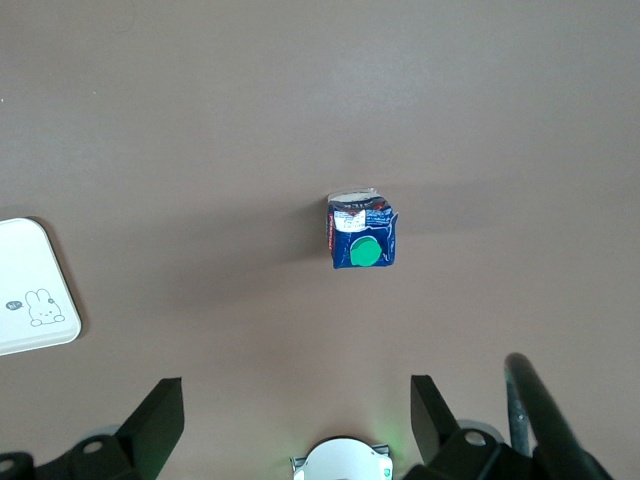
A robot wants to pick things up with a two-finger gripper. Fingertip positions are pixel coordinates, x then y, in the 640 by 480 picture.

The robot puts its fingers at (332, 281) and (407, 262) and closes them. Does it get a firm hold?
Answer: No

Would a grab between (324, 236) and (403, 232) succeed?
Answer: Yes

